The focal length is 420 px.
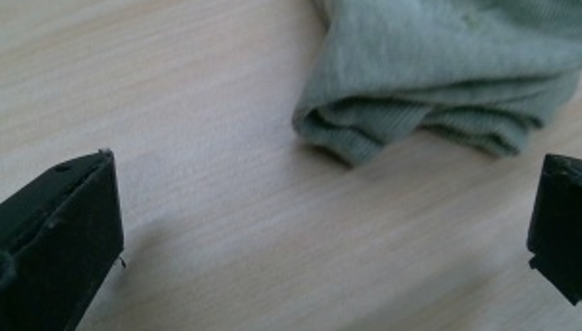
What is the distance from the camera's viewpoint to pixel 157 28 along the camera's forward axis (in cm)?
13.2

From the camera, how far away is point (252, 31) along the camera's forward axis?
0.439 feet

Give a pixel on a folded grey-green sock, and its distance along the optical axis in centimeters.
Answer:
(457, 30), 9.8 centimeters

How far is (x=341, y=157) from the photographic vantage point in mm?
118

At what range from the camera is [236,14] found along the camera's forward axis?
0.136 m

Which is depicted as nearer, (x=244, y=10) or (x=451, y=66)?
(x=451, y=66)

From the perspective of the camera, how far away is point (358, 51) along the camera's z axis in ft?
0.308

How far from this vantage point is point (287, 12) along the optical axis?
13.8 cm

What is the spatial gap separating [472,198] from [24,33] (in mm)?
144

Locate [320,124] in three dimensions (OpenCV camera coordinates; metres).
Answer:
(0.008, -0.011, 0.109)

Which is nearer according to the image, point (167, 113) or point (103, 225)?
point (103, 225)

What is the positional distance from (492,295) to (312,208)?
0.049 metres

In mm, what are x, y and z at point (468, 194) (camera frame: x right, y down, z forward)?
(49, 8, 116)

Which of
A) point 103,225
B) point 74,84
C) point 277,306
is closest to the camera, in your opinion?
point 103,225

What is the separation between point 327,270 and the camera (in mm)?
106

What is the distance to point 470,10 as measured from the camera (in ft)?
0.377

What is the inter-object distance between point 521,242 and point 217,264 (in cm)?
7.9

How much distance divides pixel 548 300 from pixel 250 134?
8.8 cm
